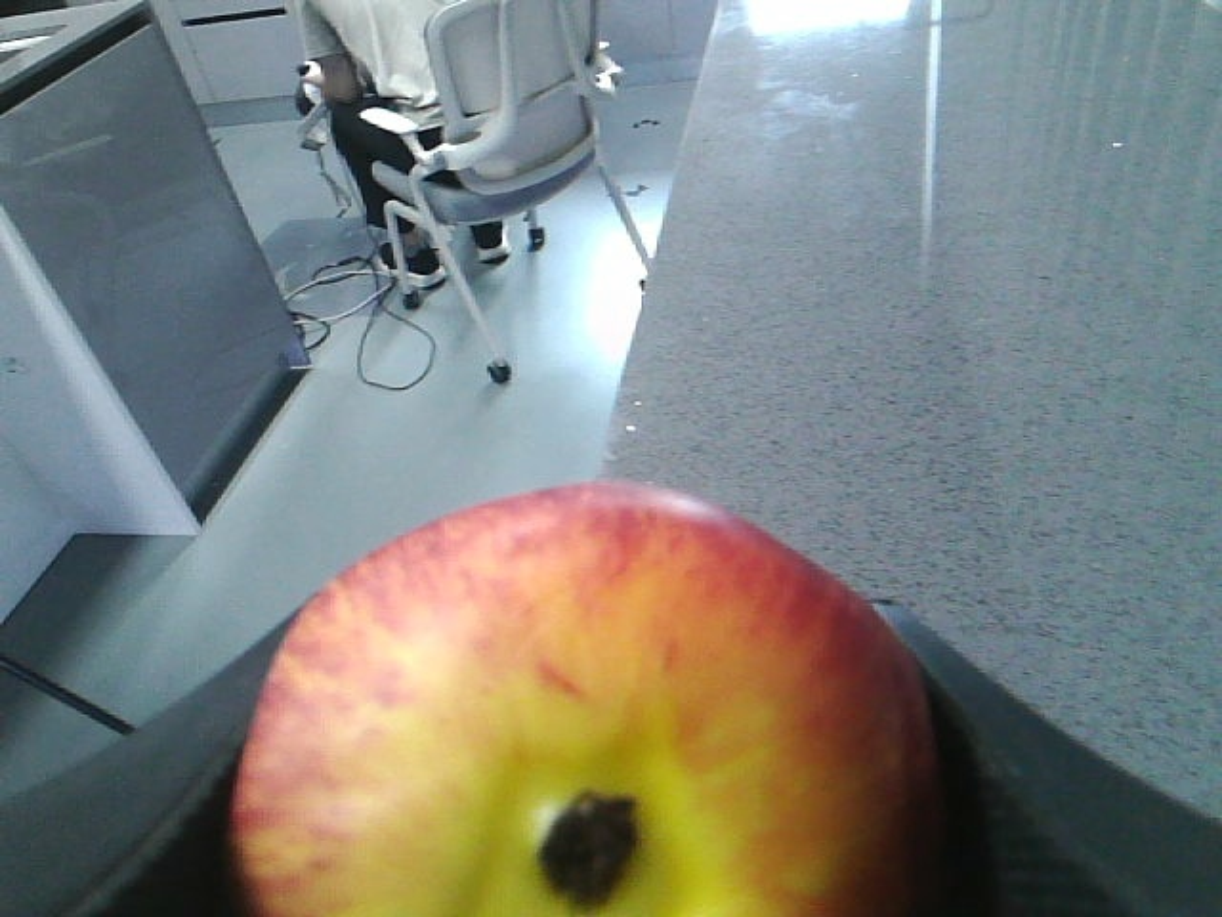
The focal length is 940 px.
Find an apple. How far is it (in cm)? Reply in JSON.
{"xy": [583, 698], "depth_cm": 7.9}
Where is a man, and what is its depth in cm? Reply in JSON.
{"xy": [367, 42], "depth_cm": 209.2}
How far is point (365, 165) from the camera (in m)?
2.404
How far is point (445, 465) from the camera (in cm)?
208.1
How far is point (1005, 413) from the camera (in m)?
0.682
